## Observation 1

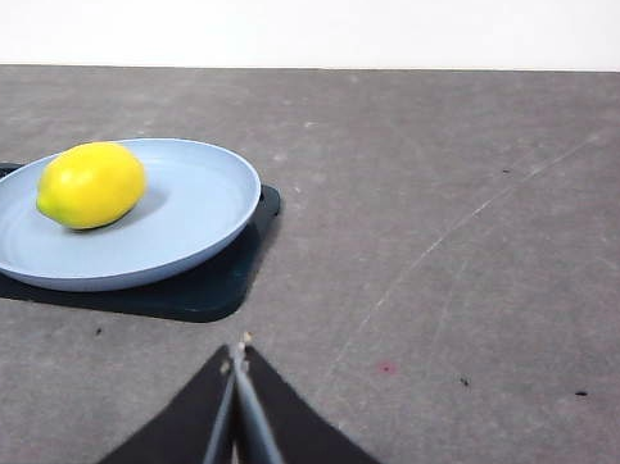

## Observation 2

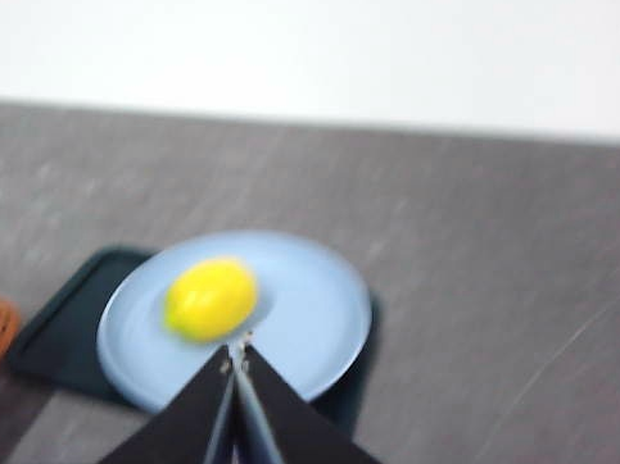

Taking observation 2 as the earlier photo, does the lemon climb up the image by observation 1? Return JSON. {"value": "yes"}
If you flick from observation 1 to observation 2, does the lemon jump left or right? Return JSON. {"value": "right"}
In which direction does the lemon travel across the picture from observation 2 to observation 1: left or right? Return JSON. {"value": "left"}
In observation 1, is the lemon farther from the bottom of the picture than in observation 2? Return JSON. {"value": "yes"}
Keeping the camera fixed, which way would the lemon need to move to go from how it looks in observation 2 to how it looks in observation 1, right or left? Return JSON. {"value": "left"}
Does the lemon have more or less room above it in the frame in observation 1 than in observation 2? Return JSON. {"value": "less"}
